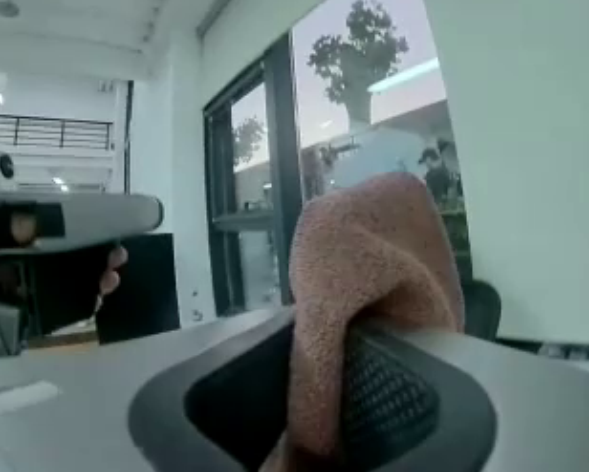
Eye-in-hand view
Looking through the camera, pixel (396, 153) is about 33.1 in away.
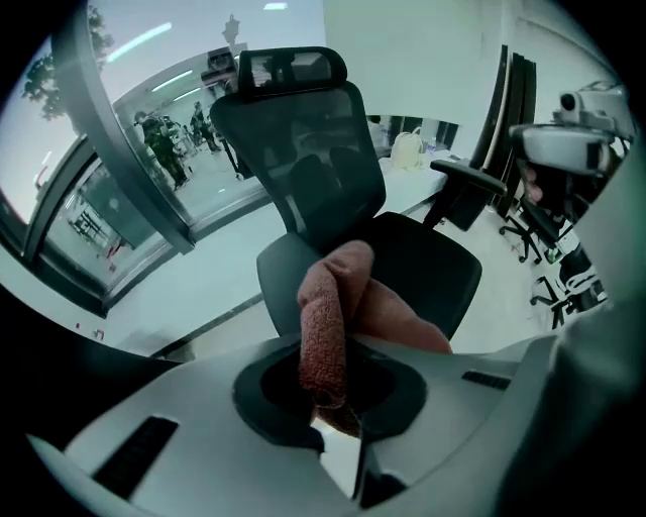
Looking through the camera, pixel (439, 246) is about 17.9 in away.
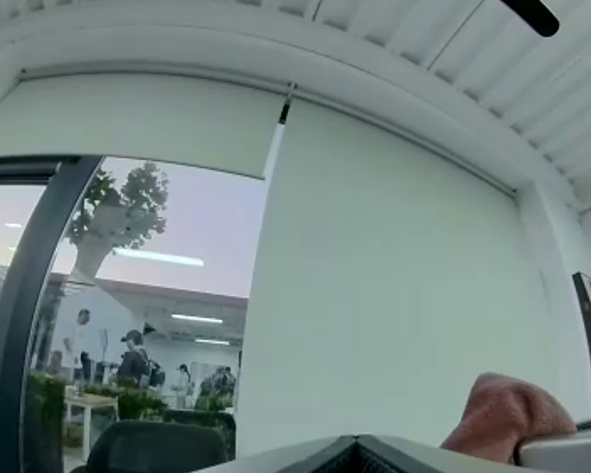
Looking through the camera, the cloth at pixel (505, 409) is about 3.9 in away.
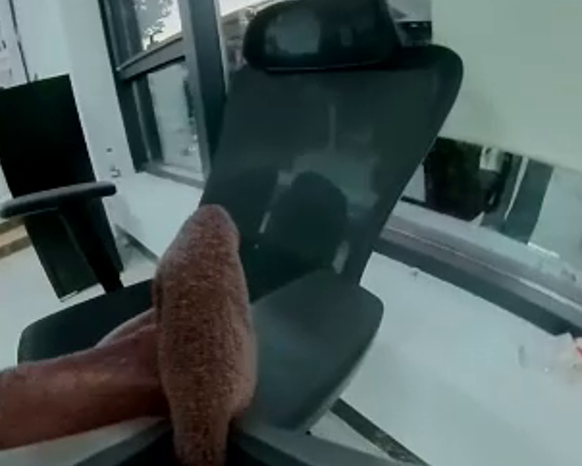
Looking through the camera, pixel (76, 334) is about 16.9 in away.
